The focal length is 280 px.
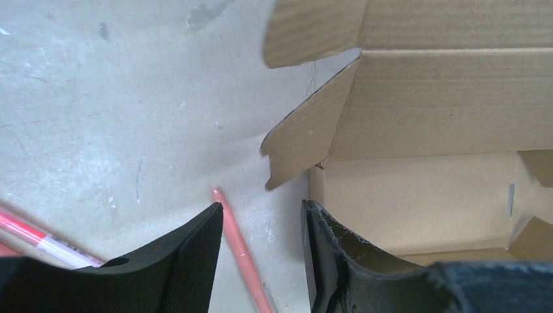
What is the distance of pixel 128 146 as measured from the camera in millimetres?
189

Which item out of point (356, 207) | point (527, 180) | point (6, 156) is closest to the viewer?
point (6, 156)

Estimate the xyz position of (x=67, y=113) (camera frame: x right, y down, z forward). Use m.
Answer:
(-0.135, -0.028, 0.177)

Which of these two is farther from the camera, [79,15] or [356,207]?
[356,207]

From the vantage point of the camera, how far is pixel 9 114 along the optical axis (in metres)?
0.17

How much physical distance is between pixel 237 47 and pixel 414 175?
18.1 cm

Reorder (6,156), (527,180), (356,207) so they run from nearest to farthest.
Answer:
(6,156)
(356,207)
(527,180)

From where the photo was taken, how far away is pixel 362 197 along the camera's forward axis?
238 mm

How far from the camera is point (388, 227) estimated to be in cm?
24.6

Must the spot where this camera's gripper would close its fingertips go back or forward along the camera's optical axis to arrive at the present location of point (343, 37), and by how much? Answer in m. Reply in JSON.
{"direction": "back", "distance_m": 0.048}

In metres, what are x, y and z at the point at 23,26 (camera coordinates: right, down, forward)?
(-0.153, -0.078, 0.167)

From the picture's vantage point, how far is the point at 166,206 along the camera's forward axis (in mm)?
200

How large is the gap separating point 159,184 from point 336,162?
0.14m

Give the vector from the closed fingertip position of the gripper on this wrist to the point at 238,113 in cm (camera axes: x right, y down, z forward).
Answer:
(-2.4, -5.8, 6.3)

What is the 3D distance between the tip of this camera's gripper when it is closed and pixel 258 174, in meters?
0.07

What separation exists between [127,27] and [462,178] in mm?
292

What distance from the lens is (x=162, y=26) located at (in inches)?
7.47

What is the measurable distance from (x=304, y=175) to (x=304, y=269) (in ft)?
0.27

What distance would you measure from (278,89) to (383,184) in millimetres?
119

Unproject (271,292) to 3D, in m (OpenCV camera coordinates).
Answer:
(-0.007, 0.111, 0.231)

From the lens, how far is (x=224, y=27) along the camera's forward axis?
0.20 m

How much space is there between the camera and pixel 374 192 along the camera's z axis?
240 mm

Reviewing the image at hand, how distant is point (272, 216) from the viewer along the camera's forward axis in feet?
0.74

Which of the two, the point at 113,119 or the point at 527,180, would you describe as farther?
the point at 527,180

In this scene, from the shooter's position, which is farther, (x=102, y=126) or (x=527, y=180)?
(x=527, y=180)

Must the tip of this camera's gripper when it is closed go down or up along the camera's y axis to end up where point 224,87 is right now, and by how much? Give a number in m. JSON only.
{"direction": "up", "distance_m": 0.076}

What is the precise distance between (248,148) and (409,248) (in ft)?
0.56
